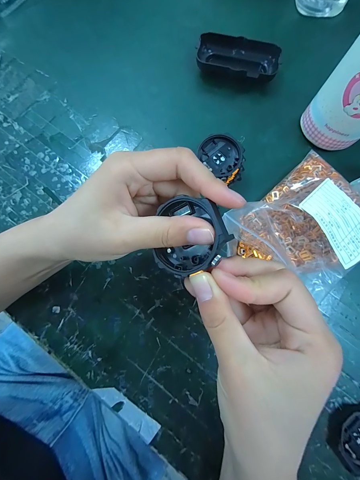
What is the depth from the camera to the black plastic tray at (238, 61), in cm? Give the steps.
Opposite edges: (197, 52), (278, 66)
Real size parallel to the image plane ≈ 11.3 cm
Size in pixels = √((278 − 197)² + (66 − 52)²) = 82 px
Focal length ≈ 220 px
Distance from the camera = focal length × real size / size in pixels = 220 × 11.3 / 82 = 30.3 cm
